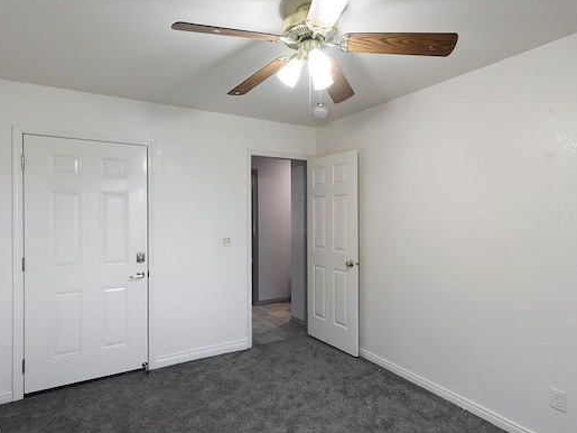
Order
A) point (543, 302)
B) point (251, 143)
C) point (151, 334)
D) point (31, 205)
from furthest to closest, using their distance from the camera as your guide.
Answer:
1. point (251, 143)
2. point (151, 334)
3. point (31, 205)
4. point (543, 302)

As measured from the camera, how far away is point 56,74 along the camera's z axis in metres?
2.34

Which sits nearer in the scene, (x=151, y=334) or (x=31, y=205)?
(x=31, y=205)

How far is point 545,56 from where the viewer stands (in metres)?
2.09

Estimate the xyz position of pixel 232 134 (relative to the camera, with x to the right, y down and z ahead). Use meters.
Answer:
(-0.56, -0.81, 3.38)

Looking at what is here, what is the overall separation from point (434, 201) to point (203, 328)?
2.31m

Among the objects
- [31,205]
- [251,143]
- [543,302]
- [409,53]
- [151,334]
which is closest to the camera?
[409,53]

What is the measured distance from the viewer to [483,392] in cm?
238

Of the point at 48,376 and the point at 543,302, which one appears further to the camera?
the point at 48,376

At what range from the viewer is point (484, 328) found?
2387 millimetres

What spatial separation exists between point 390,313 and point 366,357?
0.53 metres

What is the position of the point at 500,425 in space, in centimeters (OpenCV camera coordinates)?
(134, 133, 226)

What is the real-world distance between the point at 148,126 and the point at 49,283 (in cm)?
150

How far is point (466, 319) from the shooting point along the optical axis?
8.16ft

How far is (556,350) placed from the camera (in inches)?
80.8

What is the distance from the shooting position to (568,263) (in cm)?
201

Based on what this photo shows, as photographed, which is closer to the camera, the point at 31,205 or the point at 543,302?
the point at 543,302

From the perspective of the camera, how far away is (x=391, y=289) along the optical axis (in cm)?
304

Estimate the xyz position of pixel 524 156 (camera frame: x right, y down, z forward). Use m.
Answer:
(1.44, -0.37, 2.19)

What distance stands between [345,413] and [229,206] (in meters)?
2.01

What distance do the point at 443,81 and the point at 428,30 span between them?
81cm

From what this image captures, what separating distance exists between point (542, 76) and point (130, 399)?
3.44 m

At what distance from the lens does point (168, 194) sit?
305cm
